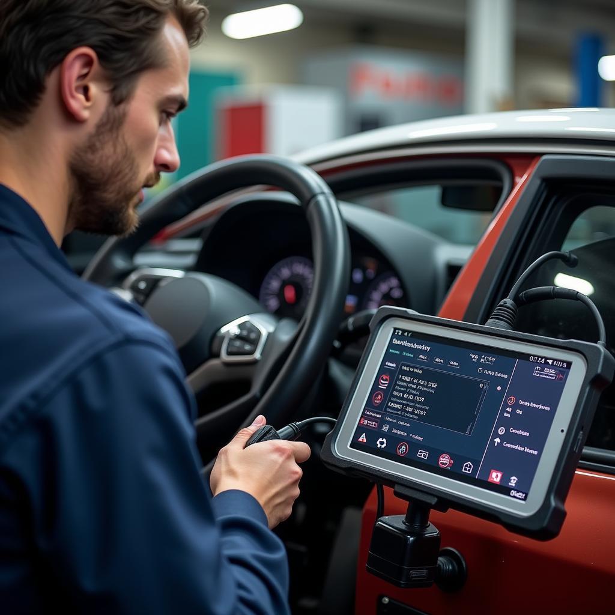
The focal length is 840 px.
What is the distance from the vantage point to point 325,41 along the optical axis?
13.4m

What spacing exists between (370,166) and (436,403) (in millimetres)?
770

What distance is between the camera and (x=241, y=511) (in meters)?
0.88

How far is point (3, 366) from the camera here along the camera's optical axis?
0.68m

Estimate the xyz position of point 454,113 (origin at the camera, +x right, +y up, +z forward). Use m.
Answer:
(2.18, 2.88, 12.50)

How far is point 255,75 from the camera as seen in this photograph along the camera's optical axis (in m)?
12.9

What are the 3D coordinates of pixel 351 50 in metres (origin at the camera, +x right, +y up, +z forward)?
(0.60, 3.46, 11.34)

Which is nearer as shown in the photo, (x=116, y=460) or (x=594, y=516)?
(x=116, y=460)

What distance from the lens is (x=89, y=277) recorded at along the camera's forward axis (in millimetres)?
1736

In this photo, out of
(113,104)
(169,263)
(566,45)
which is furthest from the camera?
(566,45)

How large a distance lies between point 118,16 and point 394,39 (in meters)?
13.8

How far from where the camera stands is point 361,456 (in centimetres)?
105

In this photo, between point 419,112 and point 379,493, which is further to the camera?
point 419,112

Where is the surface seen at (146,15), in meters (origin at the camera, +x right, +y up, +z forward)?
(-0.17, 0.31, 0.88)

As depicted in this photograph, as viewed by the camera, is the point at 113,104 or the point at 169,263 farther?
the point at 169,263

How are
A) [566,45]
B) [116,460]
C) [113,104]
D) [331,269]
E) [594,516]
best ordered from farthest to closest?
[566,45]
[331,269]
[594,516]
[113,104]
[116,460]

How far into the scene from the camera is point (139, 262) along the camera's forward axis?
2.19 m

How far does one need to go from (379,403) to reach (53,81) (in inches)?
21.4

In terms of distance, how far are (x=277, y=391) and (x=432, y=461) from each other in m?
0.28

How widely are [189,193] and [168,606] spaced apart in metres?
1.06

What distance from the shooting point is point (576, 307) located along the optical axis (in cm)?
121

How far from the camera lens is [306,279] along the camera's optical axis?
1909mm

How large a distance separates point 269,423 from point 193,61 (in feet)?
38.6
